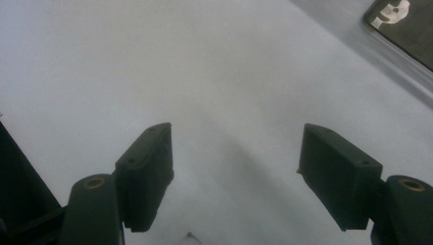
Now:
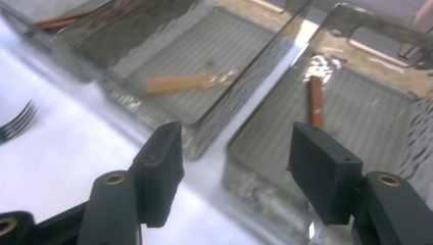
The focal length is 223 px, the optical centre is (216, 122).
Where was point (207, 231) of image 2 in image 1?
[342, 71]
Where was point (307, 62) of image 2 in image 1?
out of view
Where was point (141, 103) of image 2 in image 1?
out of view
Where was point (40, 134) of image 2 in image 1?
out of view
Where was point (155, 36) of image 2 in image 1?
out of view
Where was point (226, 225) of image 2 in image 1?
[365, 69]
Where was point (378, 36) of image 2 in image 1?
out of view
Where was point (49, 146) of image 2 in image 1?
out of view
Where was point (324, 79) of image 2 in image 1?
out of view
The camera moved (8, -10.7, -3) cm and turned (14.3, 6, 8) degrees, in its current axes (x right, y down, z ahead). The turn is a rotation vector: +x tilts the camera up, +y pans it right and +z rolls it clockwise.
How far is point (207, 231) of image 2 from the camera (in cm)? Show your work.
Match in image 1: (342, 71)
Lens distortion: small
Without the rotation = (342, 71) rotated by (-14.3, -6, -8) degrees = (306, 114)
Parallax in y = 114 − 231 = -117 px
Pixels from centre = 114 − 122 = -8 px
Depth = (focal length × move down − pixels from centre × move ahead) ÷ parallax = (223 × (-10.7) − (-8) × (-3)) ÷ (-117) = (-2386.1 − 24) ÷ (-117) = -2410.1 ÷ (-117) = 20.6 cm
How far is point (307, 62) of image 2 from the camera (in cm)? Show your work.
Match in image 1: out of view, so can't triangulate
Estimated depth ≈ 32.5 cm
